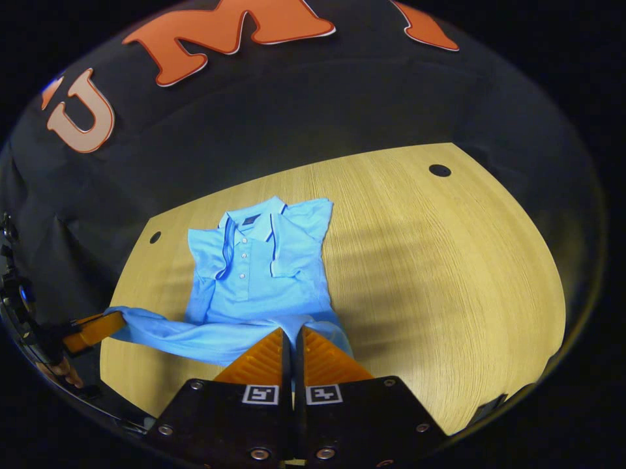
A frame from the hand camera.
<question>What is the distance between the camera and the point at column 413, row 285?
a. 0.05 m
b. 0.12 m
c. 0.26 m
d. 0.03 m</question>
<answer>c</answer>
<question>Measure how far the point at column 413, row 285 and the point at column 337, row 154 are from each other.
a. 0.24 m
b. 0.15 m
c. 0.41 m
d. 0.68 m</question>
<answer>c</answer>
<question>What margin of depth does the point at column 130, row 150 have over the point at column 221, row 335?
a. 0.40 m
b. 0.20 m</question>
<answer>b</answer>
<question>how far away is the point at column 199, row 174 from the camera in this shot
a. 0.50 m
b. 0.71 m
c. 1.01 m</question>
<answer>a</answer>
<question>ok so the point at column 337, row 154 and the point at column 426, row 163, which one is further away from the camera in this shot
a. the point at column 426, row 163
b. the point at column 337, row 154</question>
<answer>b</answer>
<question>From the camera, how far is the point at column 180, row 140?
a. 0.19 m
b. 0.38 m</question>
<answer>b</answer>
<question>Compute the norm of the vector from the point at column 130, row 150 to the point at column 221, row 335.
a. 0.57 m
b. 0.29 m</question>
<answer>a</answer>
